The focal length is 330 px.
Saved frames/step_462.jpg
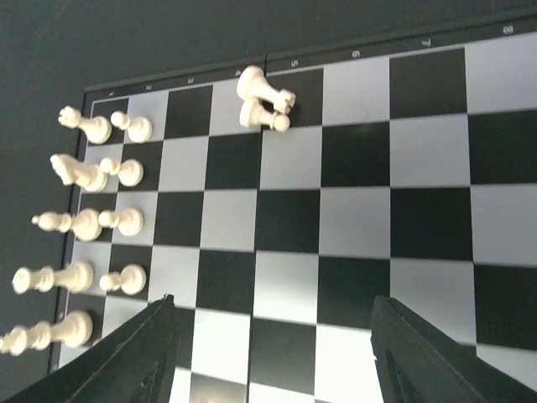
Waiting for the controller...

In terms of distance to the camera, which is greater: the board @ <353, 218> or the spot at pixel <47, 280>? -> the spot at pixel <47, 280>
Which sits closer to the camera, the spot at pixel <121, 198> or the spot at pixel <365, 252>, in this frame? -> I'd say the spot at pixel <365, 252>.
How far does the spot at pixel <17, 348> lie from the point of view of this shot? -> 16.0 cm or so.
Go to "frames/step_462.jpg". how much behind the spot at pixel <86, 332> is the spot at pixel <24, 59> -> Depth difference is 9.8 cm.
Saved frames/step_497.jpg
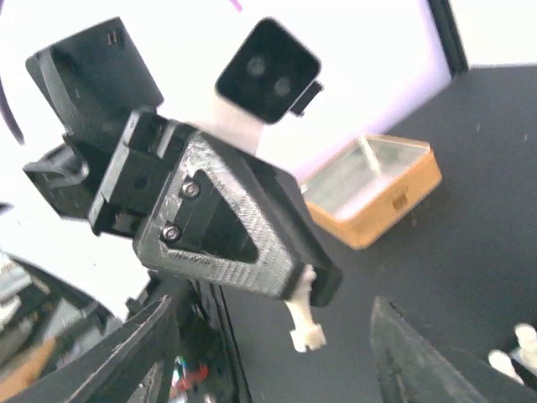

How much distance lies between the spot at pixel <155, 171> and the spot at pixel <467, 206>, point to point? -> approx 42.1 cm
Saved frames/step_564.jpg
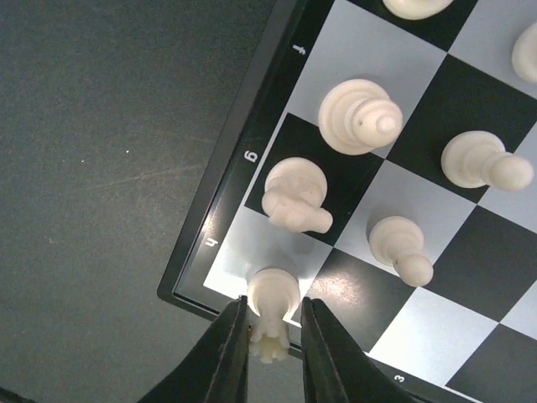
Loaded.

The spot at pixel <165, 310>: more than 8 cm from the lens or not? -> Yes
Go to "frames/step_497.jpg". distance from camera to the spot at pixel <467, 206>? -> Roughly 42.9 cm.
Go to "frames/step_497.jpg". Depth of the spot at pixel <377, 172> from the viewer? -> Roughly 62.7 cm.
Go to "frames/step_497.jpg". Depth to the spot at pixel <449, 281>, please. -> About 36.4 cm.
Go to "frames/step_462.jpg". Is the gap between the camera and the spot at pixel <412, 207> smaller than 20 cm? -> Yes
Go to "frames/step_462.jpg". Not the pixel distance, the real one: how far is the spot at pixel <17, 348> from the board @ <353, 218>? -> I'd say 17.5 cm.
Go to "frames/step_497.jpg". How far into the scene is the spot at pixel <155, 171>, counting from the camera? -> Roughly 15.5 cm.
